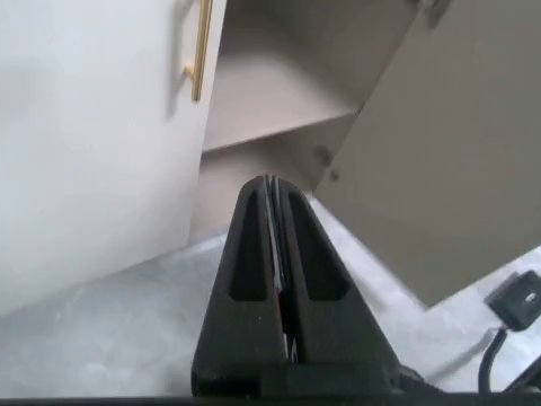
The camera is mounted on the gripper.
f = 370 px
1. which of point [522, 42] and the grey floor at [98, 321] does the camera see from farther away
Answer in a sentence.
In terms of distance to the camera, between point [522, 42] and the grey floor at [98, 321] the larger belongs to the grey floor at [98, 321].
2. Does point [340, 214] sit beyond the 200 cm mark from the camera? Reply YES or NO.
NO
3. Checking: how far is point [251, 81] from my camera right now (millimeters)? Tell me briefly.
The camera is separated from point [251, 81] by 717 mm.
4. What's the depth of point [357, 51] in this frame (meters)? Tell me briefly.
The distance between the lens and point [357, 51] is 0.724 m.
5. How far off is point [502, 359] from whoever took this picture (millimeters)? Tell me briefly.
Looking through the camera, point [502, 359] is about 971 mm away.
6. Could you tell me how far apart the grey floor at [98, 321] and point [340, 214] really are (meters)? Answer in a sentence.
The actual distance between the grey floor at [98, 321] and point [340, 214] is close to 0.595 m.
